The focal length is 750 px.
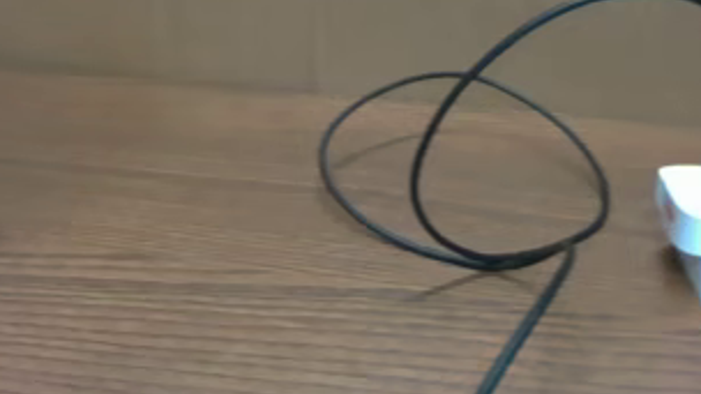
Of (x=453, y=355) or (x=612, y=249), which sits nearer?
(x=453, y=355)

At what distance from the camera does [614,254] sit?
44.5 cm

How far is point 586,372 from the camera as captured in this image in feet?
1.195

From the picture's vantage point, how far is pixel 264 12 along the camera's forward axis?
0.633 m

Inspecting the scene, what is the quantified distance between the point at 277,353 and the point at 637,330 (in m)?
0.182

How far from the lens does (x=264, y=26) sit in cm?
63.9

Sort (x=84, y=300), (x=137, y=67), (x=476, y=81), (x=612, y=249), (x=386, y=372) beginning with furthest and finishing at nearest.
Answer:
(x=137, y=67) → (x=476, y=81) → (x=612, y=249) → (x=84, y=300) → (x=386, y=372)

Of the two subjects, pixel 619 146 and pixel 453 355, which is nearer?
pixel 453 355

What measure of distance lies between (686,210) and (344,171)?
0.754ft

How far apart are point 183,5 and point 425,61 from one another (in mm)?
218

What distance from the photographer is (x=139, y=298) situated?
41.2cm

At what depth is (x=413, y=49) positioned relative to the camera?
2.035 feet

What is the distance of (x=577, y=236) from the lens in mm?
459

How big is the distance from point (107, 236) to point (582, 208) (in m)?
0.301

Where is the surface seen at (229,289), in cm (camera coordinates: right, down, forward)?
(-6.6, 4.9, 42.0)

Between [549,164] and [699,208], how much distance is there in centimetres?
15.6

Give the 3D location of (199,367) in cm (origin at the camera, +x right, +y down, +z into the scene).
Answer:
(-7.2, 8.0, 36.8)

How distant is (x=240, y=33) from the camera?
25.51 inches

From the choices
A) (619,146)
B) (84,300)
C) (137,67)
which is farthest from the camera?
(137,67)

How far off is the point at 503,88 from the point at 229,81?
0.245m

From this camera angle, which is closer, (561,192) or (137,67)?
(561,192)

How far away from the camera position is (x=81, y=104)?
63.7cm

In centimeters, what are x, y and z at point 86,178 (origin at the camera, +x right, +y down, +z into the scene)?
(-18.4, -1.4, 52.5)
